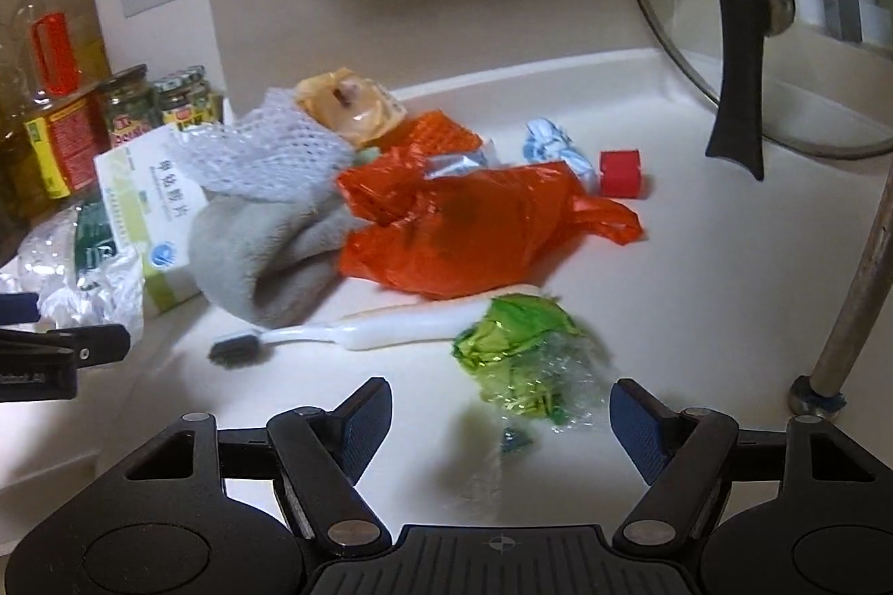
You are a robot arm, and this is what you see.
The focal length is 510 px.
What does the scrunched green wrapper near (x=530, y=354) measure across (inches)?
2.5 in or so.
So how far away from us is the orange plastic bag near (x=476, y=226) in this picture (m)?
The orange plastic bag near (x=476, y=226) sits about 0.243 m away.
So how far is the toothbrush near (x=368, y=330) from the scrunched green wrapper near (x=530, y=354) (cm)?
Estimated: 8.7 cm.
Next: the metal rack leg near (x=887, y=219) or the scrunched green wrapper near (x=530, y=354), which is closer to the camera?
It's the metal rack leg.
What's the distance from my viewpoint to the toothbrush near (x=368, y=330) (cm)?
Its depth is about 24.6 cm.
